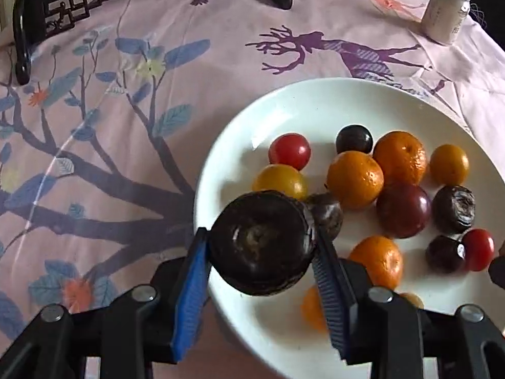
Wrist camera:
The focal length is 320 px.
Input: With x increasing rightward in the image, would sorting the list [the drink can @ (447, 13), the dark wrinkled passion fruit @ (261, 250)] by descending x leave it unchanged?
Output: Yes
Input: If the gripper traveled in a straight line from the camera to each object, which trip would be longer, the drink can @ (447, 13) or the dark wrinkled passion fruit @ (261, 250)?
Output: The drink can
Input: In a camera frame with z pointing forward, is the z-offset from the dark wrinkled passion fruit @ (261, 250) to the drink can @ (447, 13) positive or negative?
Output: Positive
Input: Passing an item from the spot of the drink can @ (447, 13) to the spot of the dark wrinkled passion fruit @ (261, 250), which image direction does it move: left or right?
Output: Left
